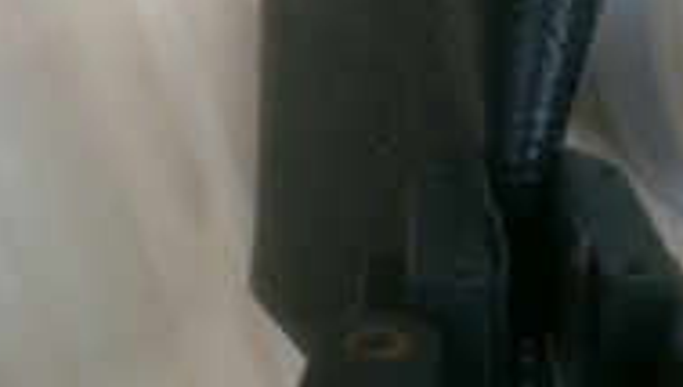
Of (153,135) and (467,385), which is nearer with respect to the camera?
(467,385)

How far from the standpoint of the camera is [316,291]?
174 millimetres

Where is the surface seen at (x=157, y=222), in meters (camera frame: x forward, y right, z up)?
(0.238, -0.053, -0.008)

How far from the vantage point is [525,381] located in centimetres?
9.6

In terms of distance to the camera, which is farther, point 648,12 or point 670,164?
point 670,164

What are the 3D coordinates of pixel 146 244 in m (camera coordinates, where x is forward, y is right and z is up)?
(0.239, -0.056, -0.014)

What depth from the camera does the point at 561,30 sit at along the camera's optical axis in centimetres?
8.8

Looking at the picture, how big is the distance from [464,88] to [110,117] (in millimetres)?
151

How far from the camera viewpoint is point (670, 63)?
194 mm

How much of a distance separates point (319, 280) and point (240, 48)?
0.085 metres

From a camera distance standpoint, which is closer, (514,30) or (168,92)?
(514,30)

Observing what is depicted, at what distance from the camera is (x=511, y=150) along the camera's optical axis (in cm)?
9.3

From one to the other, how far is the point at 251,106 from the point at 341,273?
8.5 cm

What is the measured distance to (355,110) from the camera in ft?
0.486

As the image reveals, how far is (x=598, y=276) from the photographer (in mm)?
75

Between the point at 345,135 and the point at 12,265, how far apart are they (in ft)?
0.416

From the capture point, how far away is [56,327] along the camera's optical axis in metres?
0.242

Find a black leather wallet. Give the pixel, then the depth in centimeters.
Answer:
(435, 66), 11.0 centimeters
